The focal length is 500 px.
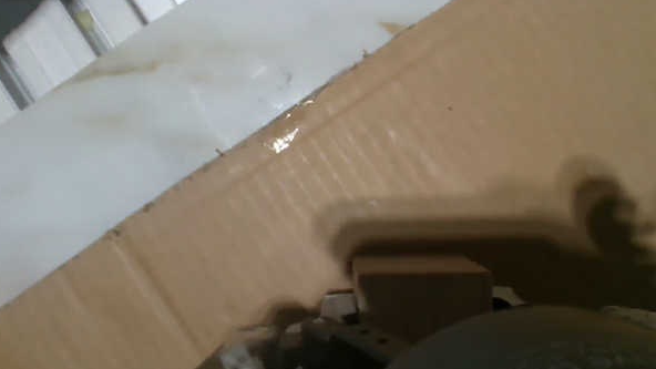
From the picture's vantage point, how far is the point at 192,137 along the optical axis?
0.240m

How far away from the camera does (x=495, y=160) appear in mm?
236

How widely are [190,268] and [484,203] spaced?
14.1 cm

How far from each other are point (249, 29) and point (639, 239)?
20.9 centimetres

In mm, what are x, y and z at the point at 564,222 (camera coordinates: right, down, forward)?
(110, 18, 235)

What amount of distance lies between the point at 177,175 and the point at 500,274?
159 millimetres

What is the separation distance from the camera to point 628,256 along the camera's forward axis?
235 millimetres

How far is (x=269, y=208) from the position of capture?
0.236 meters

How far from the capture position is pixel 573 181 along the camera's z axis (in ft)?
0.772

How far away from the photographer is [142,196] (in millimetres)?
238

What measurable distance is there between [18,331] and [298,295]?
0.131 meters

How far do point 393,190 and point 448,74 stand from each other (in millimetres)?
60

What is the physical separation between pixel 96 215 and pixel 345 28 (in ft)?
0.485

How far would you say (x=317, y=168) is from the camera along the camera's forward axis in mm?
236

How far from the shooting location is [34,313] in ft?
0.765

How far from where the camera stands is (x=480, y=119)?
23.6cm

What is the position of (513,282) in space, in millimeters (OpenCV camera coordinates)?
(86, 45, 234)

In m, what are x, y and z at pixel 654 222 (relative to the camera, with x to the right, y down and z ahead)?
(0.152, 0.018, 0.235)
